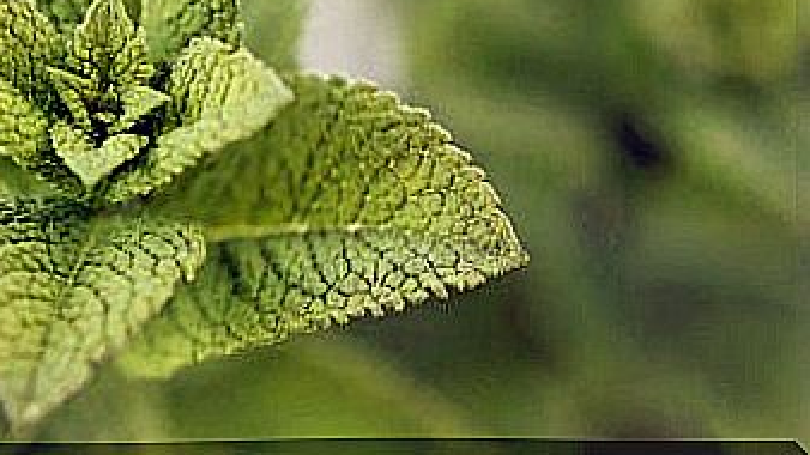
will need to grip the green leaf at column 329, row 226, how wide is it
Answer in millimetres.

The green leaf at column 329, row 226 is roughly 23mm across.

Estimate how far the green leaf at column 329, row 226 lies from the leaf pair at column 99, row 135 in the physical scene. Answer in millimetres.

The straight-line distance between the leaf pair at column 99, row 135 and the green leaf at column 329, row 226 is 23mm.

